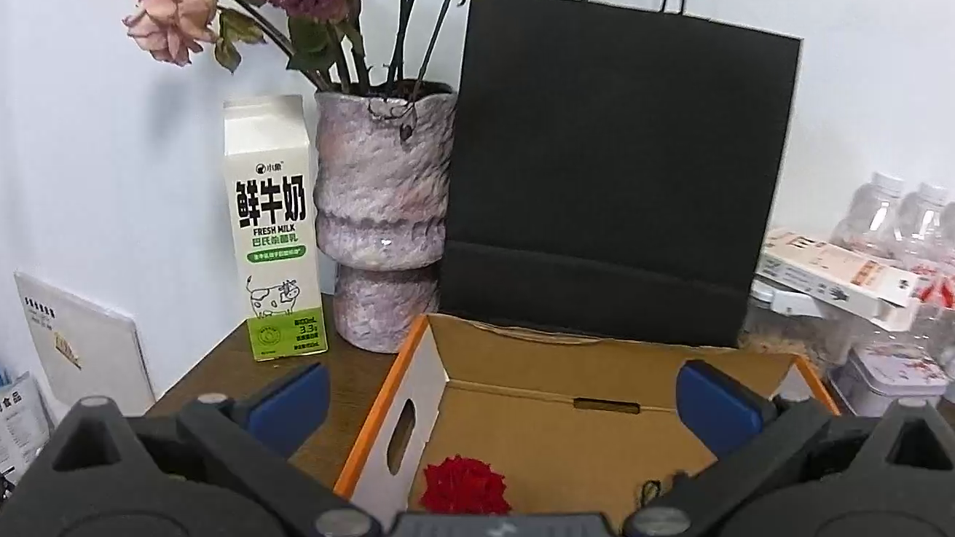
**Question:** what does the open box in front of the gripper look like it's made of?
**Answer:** Cardboard

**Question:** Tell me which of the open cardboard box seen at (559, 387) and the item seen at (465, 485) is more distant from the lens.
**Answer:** open cardboard box

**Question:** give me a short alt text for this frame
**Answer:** Robot gripper facing an open cardboard box on a table, with a black bag, a vase of flowers and a milk carton behind it.

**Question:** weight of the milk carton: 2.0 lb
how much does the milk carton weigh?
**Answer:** The milk carton weighs 2.0 lb.

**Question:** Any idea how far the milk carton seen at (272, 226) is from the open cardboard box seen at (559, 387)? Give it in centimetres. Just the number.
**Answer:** 27.7

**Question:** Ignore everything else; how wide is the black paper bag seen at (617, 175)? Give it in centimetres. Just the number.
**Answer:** 25.1

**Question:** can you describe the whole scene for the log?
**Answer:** A gripper with blue pads is in front of an open cardboard box holding a spiky red object and a small dark, cord-like item. Behind the box are a large black bag, a rough-textured vase with flowers and a fresh milk carton. Clear bottles, a tin and a small box are crowded together on the right, against a pale wall.

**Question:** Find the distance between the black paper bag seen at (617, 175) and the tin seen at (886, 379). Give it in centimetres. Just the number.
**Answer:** 31.8

